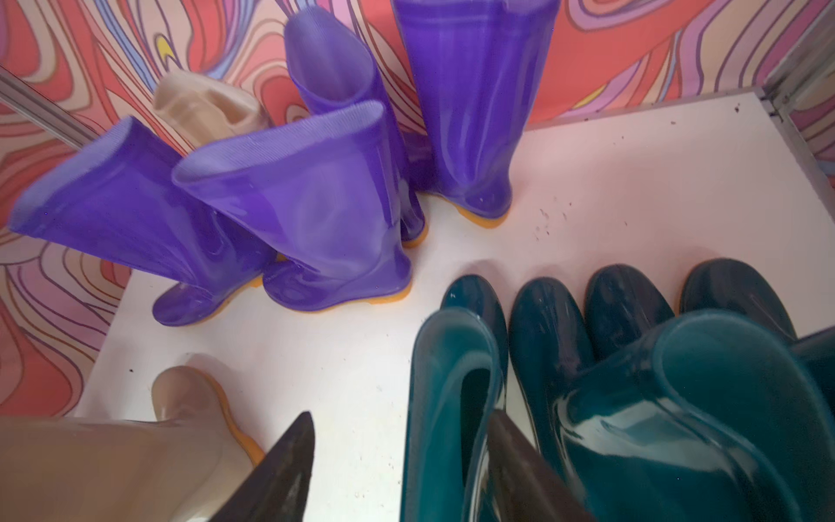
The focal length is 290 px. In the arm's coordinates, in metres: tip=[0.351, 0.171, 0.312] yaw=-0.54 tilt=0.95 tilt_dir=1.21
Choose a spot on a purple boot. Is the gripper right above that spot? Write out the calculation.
Purple boot: at (105, 205)
Where the gripper would land: (463, 421)
Offset right in the image ≈ -0.341 m
Offset up in the image ≈ 0.186 m
Image right, in the arm's axes = (cos(yaw), sin(yaw)) = (cos(-0.54), sin(-0.54)) = (0.858, -0.514)
Image up, in the arm's axes = (-sin(yaw), cos(yaw)) = (0.514, 0.858)
Move = offset right * image right + offset up * image up = -0.341 * (0.858, -0.514) + 0.186 * (0.514, 0.858) = (-0.197, 0.335) m
New position = tip + move = (0.351, 0.171) + (-0.197, 0.335) = (0.154, 0.506) m
Length of the move = sqrt((-0.197)^2 + 0.335^2) = 0.389 m
Lined up (within 0.02 m)? 0.389 >= 0.02, so no
